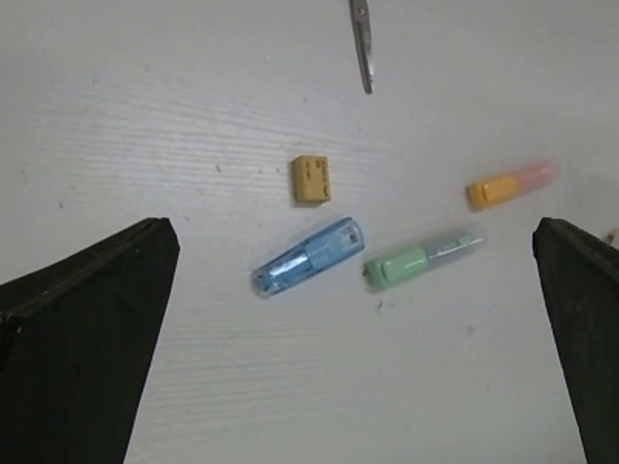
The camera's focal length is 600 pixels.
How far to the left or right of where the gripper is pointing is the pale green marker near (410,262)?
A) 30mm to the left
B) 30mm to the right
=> B) 30mm to the right
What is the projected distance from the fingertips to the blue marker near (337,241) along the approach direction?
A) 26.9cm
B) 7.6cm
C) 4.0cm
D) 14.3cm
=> D) 14.3cm
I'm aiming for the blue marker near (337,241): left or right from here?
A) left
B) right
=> A) left
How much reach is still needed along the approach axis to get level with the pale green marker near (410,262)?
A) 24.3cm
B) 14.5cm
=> B) 14.5cm
